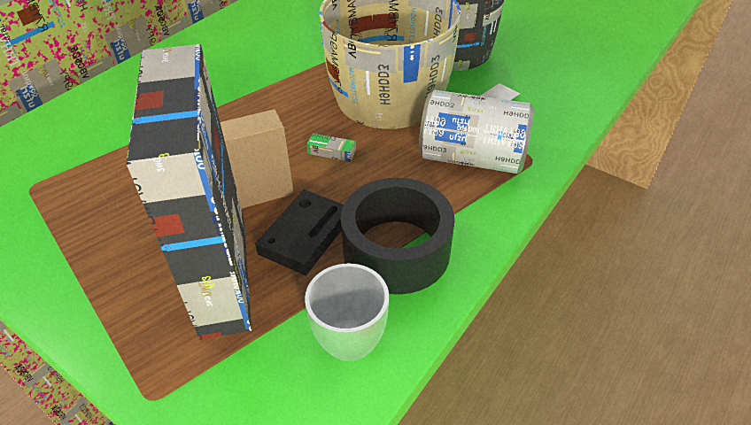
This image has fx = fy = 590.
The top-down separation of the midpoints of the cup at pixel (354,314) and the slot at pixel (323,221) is 0.123 m.
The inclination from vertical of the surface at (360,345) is 6 degrees.
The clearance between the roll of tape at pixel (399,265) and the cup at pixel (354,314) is 0.022 m.
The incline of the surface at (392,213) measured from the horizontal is 90 degrees.
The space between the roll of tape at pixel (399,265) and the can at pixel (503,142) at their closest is 0.064 m.
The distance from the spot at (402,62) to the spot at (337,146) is 0.114 m.
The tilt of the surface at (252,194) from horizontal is 90 degrees.
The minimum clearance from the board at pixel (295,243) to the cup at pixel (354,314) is 0.050 m.
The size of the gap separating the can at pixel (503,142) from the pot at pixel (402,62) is 0.011 m.
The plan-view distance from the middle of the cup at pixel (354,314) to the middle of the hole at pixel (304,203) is 0.152 m.
